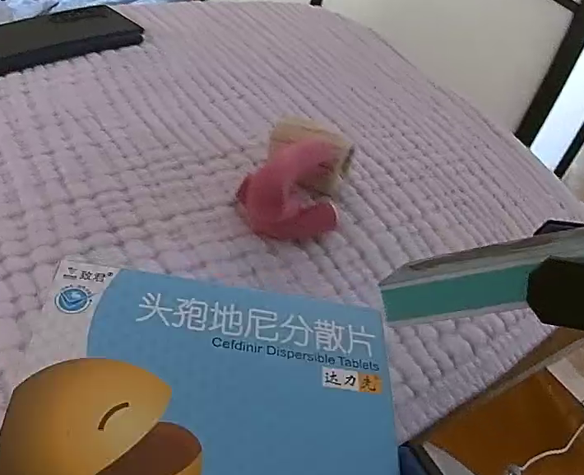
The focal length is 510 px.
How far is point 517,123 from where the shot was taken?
0.833 m

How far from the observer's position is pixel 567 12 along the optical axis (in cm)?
68.2

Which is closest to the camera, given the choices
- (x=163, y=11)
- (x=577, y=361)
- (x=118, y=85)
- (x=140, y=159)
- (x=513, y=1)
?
(x=140, y=159)

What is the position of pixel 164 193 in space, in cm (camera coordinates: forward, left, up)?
(23.0, 5.8, 2.1)

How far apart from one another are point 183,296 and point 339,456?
0.160 ft

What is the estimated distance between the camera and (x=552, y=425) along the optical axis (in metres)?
1.258

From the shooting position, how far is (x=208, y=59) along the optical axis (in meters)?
0.353

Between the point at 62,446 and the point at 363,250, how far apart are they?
0.599ft

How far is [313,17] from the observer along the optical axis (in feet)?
1.602

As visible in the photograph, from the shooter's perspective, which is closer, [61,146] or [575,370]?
[61,146]

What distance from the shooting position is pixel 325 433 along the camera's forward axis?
9.6 centimetres

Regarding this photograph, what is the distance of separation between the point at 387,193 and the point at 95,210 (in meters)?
0.159

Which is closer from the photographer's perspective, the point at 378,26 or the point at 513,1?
the point at 513,1

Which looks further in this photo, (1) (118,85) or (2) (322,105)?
(2) (322,105)

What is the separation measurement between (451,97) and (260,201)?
30.6cm

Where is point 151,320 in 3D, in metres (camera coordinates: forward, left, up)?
(0.104, 0.030, -0.018)

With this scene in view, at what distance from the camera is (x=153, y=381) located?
3.69 inches

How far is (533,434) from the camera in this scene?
121.5 centimetres

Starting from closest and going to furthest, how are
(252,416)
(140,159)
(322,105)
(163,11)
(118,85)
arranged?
(252,416) < (140,159) < (118,85) < (322,105) < (163,11)

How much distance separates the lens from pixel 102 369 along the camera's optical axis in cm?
9.3

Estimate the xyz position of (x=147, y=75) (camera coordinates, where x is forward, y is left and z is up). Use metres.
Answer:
(0.313, 0.090, 0.109)

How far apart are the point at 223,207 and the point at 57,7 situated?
1.281 m
